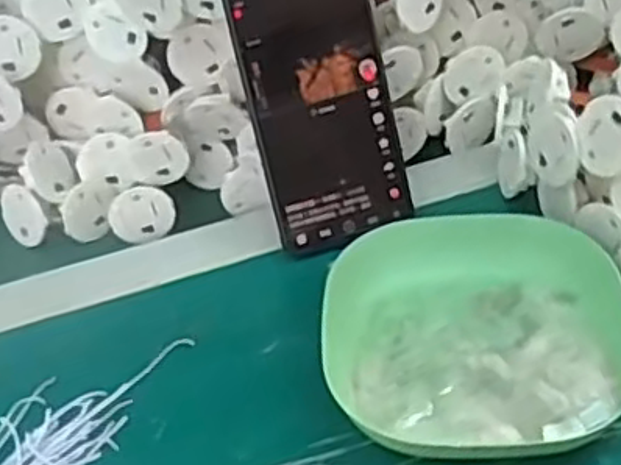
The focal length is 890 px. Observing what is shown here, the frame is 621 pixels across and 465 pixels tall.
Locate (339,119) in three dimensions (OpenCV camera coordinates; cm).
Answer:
(1.6, -6.2, 48.7)

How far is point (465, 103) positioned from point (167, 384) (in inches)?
9.91

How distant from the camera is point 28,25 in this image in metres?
0.51

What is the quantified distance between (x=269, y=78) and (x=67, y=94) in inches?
5.83

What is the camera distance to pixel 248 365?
0.44 meters

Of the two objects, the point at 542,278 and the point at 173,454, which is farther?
the point at 542,278

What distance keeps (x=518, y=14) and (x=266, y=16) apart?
0.566 feet

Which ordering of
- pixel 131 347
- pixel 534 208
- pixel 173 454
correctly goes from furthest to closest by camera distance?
pixel 534 208 → pixel 131 347 → pixel 173 454

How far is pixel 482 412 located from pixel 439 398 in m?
0.02

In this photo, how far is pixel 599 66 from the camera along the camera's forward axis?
1.820ft

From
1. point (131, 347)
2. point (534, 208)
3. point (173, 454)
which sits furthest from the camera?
point (534, 208)

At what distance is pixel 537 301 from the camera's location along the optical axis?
1.489ft

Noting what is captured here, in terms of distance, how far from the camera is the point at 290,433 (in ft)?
1.36

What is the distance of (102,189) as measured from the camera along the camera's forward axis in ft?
1.77

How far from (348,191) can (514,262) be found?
9.8 cm

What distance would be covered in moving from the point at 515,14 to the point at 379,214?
15.6cm

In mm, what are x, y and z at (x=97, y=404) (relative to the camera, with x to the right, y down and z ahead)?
(-104, 84, 429)

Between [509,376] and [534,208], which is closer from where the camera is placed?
[509,376]

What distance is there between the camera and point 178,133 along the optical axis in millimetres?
540

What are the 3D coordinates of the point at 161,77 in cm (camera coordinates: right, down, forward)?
(-9.0, -9.3, 53.5)

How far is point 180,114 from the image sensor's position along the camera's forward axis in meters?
0.54

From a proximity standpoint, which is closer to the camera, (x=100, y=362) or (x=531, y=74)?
(x=100, y=362)

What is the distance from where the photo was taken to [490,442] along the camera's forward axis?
38.7cm
